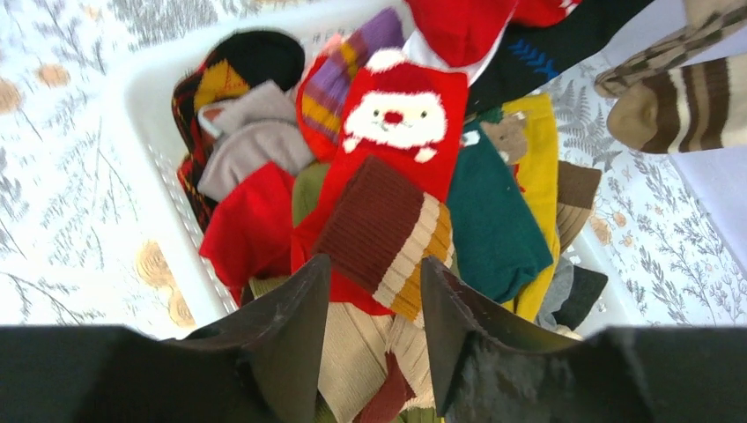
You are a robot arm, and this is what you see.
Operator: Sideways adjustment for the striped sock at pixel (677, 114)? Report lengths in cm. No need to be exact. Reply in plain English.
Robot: Lining my fingers up with the striped sock at pixel (677, 114) takes a sideways move of 25 cm to the right.
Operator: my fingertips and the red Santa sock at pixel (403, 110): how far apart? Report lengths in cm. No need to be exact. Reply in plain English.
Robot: The separation between the fingertips and the red Santa sock at pixel (403, 110) measures 12 cm.
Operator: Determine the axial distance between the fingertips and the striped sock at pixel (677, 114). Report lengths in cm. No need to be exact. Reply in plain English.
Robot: The forward offset of the striped sock at pixel (677, 114) from the gripper's fingertips along the gripper's axis is 18 cm.
